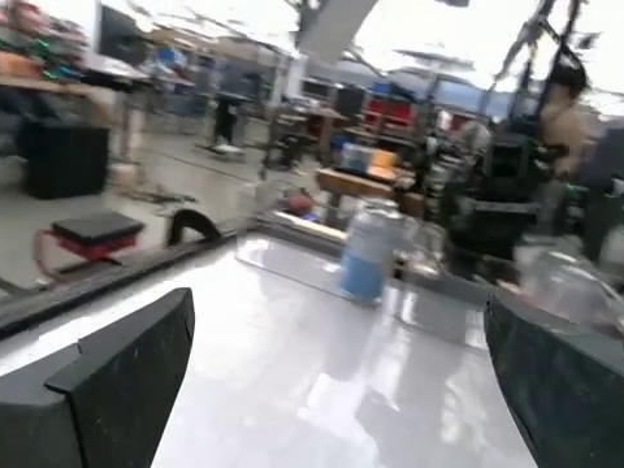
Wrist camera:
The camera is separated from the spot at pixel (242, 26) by 440 cm.
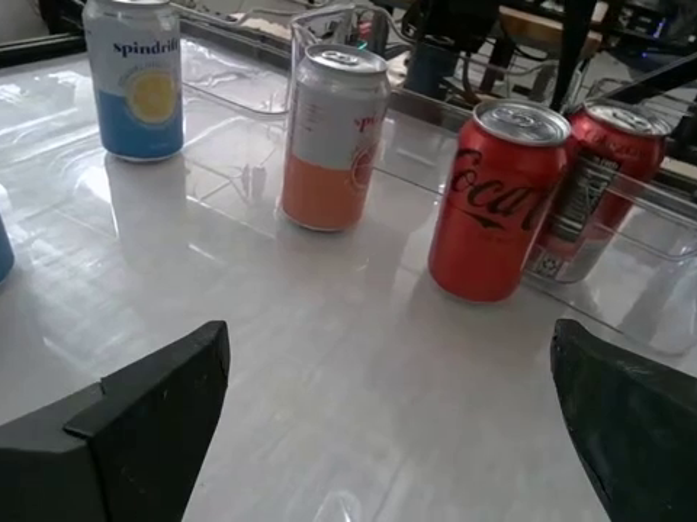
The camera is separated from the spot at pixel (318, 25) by 48 cm.
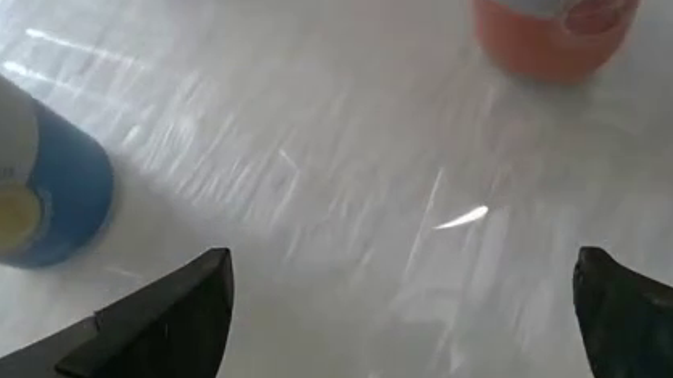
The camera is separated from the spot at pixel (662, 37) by 23 cm.
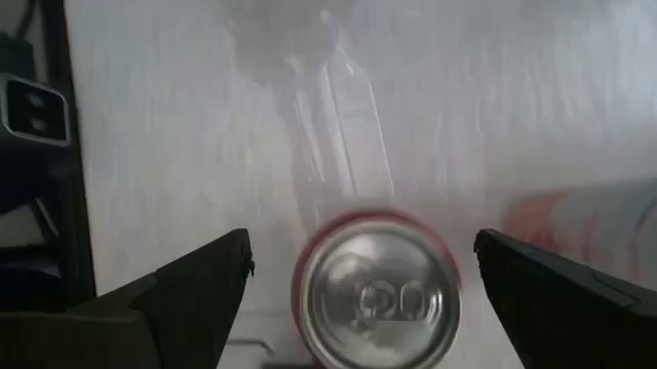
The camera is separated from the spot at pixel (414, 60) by 24 cm.
